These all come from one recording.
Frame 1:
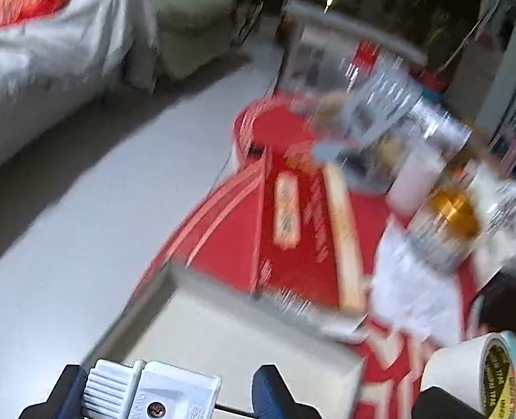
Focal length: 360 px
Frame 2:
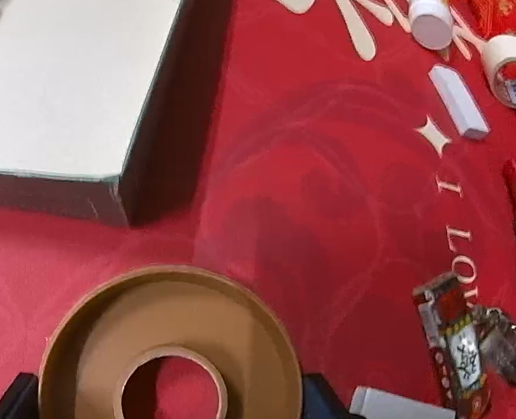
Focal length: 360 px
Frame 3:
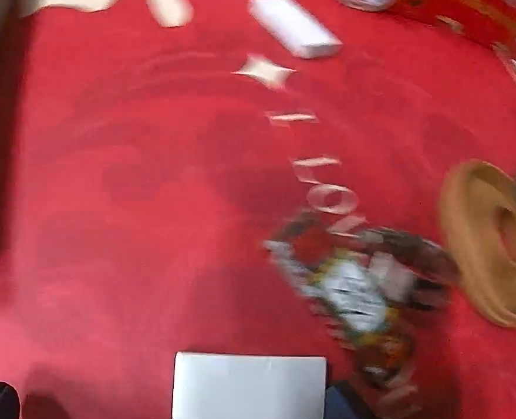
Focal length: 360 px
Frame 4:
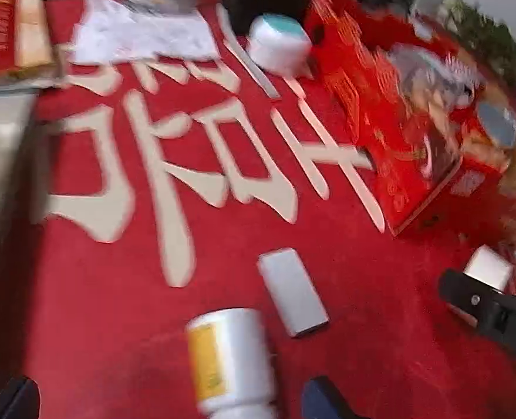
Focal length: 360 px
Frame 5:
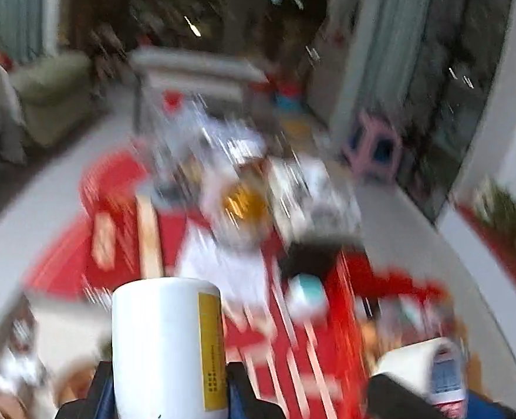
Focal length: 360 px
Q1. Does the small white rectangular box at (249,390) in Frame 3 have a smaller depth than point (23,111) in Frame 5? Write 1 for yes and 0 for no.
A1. 1

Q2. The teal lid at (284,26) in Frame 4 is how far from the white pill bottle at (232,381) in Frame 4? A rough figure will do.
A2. roughly 332 mm

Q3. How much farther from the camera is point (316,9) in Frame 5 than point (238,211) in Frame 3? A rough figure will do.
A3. 3633 mm

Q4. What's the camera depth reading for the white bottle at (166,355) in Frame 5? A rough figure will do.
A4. roughly 85 mm

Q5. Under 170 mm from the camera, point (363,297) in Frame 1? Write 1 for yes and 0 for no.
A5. 0

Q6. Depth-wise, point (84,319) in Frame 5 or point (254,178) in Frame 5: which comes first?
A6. point (84,319) in Frame 5

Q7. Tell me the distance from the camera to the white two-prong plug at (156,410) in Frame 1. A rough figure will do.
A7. roughly 90 mm

